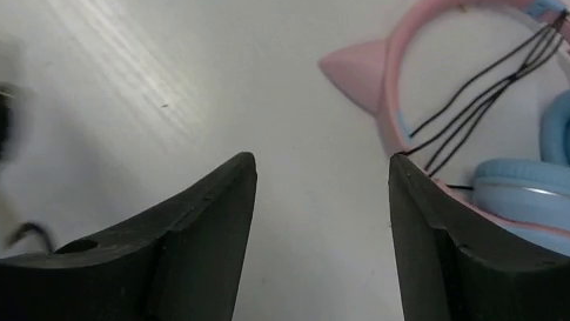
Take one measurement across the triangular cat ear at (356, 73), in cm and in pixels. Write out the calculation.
Physical size ≈ 4.2 cm
Edges: (321, 69), (382, 77)
Size in pixels = √((382 − 321)² + (77 − 69)²) = 62 px
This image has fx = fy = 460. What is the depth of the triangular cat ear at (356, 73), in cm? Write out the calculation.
Distance = focal length × physical size ÷ size in pixels = 460 × 4.2 ÷ 62 = 31.2 cm
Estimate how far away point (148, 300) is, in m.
0.068
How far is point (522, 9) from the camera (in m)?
0.352
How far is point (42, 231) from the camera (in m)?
0.257
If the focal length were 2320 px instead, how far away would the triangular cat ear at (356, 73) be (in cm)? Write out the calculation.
Distance = focal length × physical size ÷ size in pixels = 2320 × 4.2 ÷ 62 = 157.2 cm
